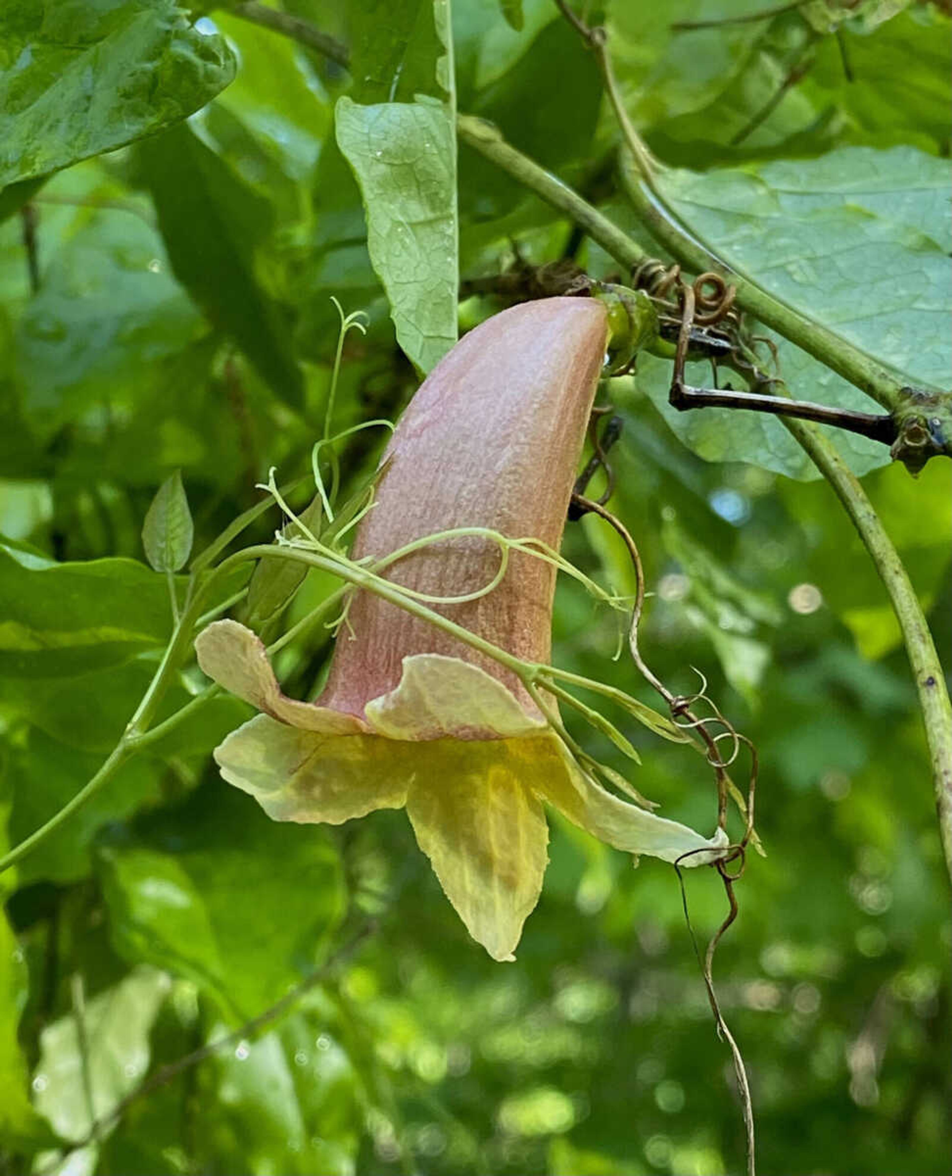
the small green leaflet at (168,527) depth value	167 millimetres
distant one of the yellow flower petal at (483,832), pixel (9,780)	pixel (9,780)
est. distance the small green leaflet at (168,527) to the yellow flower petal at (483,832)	41 millimetres
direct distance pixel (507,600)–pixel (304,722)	18 millimetres
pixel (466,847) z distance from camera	148 millimetres
